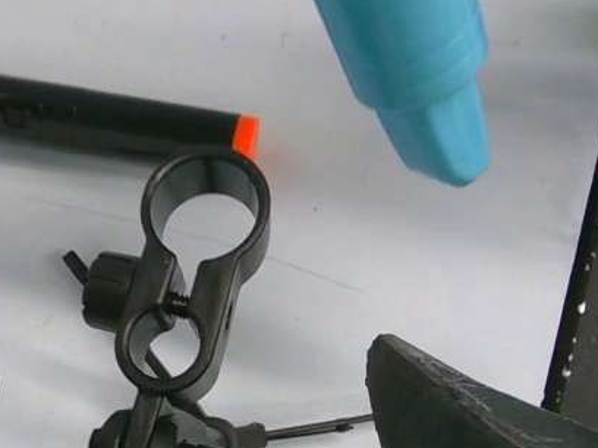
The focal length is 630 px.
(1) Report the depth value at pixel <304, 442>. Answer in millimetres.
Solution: Approx. 300 mm
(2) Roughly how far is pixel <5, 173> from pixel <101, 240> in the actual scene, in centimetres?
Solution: Approx. 7.2 cm
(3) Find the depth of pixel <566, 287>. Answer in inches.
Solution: Approx. 13.0 in
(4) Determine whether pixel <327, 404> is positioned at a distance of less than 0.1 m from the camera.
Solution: No
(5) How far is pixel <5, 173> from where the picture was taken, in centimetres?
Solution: Approx. 34.0 cm
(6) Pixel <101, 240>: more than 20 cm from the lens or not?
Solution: Yes
